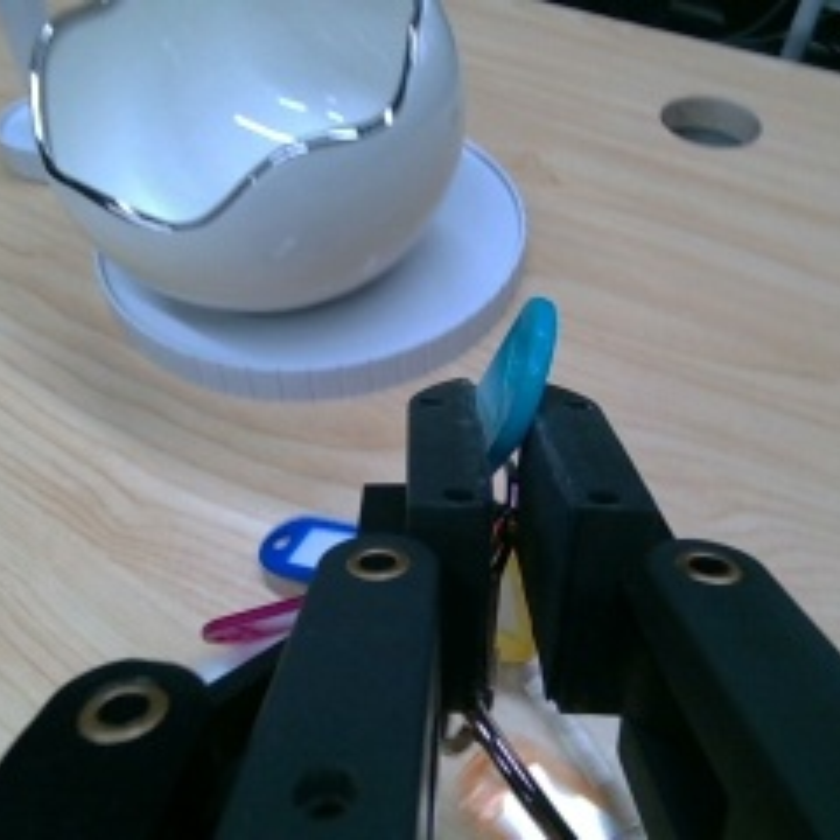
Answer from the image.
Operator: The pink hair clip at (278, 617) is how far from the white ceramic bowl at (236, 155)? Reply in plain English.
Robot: About 17.6 centimeters.
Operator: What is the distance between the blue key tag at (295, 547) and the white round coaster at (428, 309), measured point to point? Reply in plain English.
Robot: 10.0 centimeters
